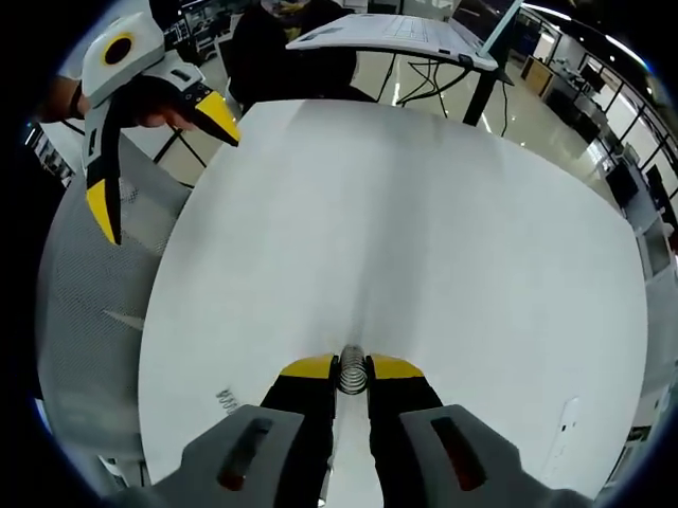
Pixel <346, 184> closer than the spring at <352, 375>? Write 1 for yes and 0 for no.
0
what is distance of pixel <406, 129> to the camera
29.3 centimeters.
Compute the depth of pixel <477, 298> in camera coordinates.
20.1 centimeters.
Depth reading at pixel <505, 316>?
19.3 centimeters.
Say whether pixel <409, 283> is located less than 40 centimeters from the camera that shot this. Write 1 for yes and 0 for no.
1
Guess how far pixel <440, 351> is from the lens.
18.4 centimeters.
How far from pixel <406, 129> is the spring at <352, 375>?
33.0 centimeters.
